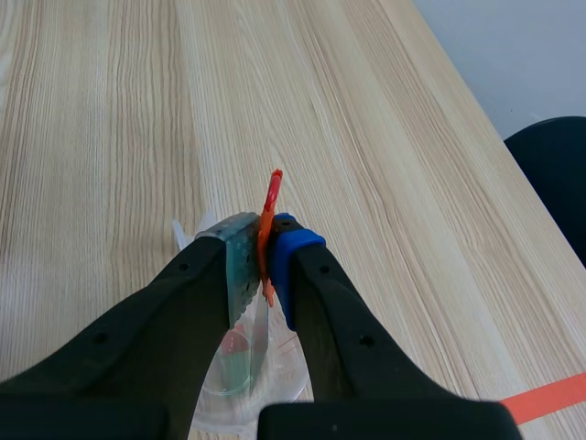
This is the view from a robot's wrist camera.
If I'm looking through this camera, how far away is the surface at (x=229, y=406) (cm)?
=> Around 24.7 centimetres.
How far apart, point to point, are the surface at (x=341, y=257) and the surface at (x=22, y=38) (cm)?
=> Looks like 41.1 centimetres.
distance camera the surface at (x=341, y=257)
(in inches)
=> Its depth is about 12.9 inches.
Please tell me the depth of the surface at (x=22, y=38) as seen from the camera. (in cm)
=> Somewhere near 38.1 centimetres.
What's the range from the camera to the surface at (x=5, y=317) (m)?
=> Approximately 0.248 metres.
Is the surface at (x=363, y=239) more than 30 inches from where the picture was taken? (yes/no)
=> no
